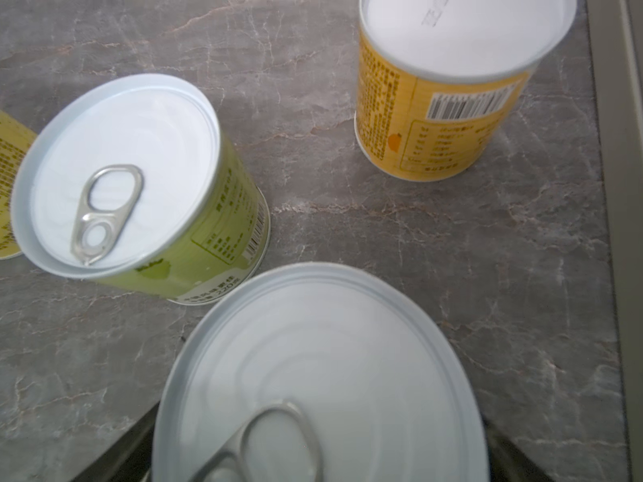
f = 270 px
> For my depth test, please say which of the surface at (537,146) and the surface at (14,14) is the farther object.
surface at (14,14)
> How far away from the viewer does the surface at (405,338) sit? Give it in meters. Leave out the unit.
0.071
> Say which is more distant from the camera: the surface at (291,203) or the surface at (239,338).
surface at (291,203)
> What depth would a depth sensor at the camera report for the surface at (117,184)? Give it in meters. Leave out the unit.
0.090
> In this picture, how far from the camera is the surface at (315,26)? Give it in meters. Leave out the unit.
0.191
